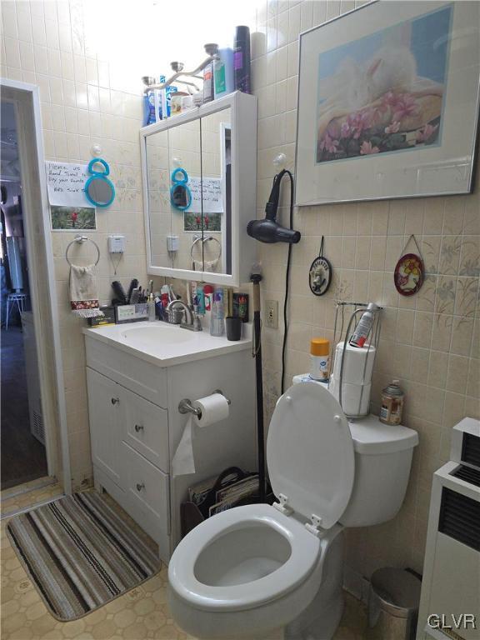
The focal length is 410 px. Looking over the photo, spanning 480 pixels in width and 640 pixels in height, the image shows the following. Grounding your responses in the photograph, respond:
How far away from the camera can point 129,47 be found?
2.03m

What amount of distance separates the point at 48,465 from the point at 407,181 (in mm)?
2192

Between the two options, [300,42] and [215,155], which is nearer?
[300,42]

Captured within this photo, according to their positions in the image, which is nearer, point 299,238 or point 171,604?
point 171,604

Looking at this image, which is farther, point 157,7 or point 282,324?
point 157,7

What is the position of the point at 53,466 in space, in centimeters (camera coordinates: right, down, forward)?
(-101, 79, 223)

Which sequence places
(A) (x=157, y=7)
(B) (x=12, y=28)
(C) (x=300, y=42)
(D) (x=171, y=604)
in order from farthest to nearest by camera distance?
1. (A) (x=157, y=7)
2. (B) (x=12, y=28)
3. (C) (x=300, y=42)
4. (D) (x=171, y=604)

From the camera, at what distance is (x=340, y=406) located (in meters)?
1.22

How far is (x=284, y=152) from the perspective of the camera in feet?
5.19

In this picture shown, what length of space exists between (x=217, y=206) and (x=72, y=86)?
0.90 metres

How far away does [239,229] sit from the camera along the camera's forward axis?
1.70 meters

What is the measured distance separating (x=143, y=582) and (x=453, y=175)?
1.79 m

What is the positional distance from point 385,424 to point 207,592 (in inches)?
27.5

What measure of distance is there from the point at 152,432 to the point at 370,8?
5.34 feet

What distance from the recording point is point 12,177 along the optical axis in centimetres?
203

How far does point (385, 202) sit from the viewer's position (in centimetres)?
128

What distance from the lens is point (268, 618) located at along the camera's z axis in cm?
105

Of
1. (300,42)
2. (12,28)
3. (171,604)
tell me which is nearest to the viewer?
(171,604)

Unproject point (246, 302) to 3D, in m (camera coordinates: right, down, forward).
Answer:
(0.03, -0.08, 1.83)

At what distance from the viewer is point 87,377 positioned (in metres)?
2.14

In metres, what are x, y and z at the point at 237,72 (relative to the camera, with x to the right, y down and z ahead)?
(-0.01, -0.98, 1.63)

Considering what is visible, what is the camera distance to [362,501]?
1.20m

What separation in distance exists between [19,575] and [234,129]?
1968mm
